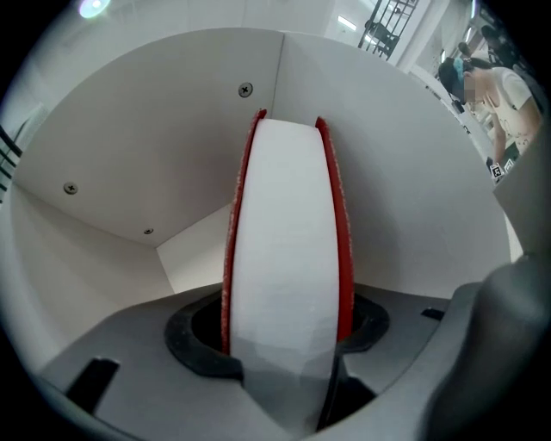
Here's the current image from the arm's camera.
Where along the depth axis is the spot at pixel (384, 138), counting from the camera? [inches] A rough figure will do. Digits only.
=> 2
how far away is the spot at pixel (277, 128) from the camera in this shot
[inches] A rough figure will do. Digits only.
=> 3
the depth at the spot at pixel (224, 121)? [inches] A rough figure will do. Digits only.
=> 4
does the book seen at (287, 242) exceed 4.8 inches in distance from the camera
=> no
Which one is more in the foreground, the spot at pixel (352, 231) or the spot at pixel (241, 233)?
=> spot at pixel (241, 233)
Is the spot at pixel (339, 246) less than 1.5 inches out from the lens?
=> no
